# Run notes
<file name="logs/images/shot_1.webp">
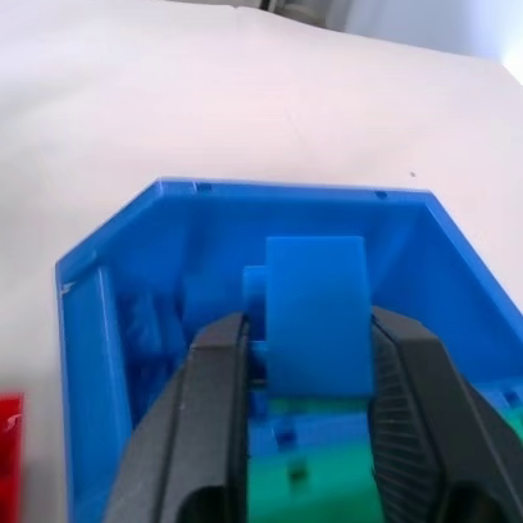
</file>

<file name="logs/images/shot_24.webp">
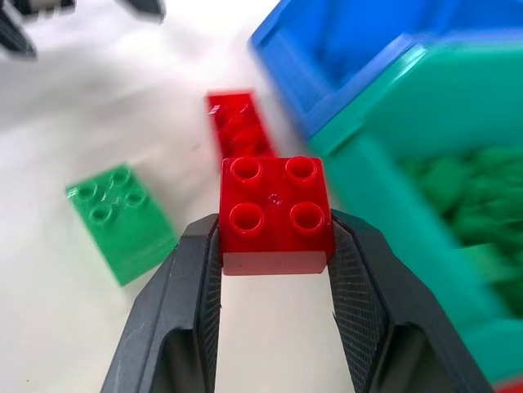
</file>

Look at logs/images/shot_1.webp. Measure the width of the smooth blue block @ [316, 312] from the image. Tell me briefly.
Best guess: 1.8 cm.
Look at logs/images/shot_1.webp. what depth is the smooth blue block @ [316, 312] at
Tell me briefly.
Somewhere near 8.8 cm.
